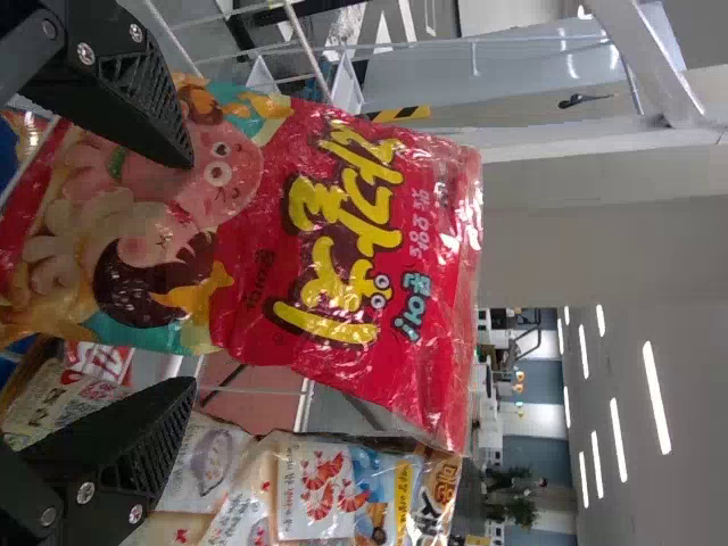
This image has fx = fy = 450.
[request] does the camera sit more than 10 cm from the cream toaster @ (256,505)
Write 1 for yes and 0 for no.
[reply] Cream toaster not visible.
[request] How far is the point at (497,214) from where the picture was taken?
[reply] 176.9 cm.
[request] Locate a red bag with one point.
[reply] (364,239)
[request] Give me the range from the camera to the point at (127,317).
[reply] 17.1 cm.
